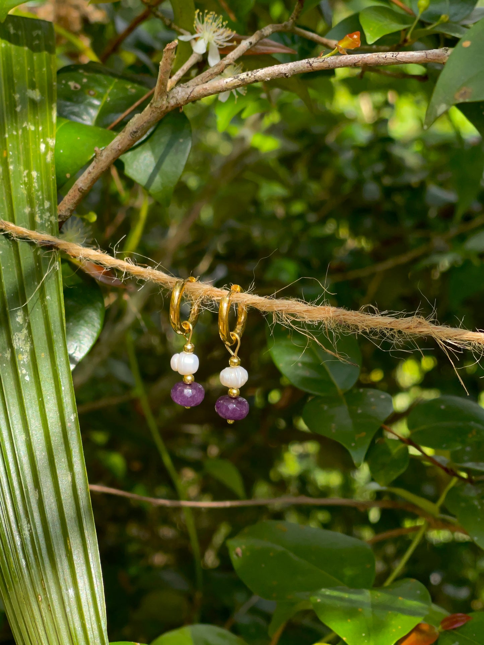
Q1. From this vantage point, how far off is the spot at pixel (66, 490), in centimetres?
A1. 17.5 centimeters

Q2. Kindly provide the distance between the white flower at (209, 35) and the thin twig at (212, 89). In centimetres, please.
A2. 3.7 centimeters

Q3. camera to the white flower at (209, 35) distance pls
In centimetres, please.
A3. 19.2 centimeters

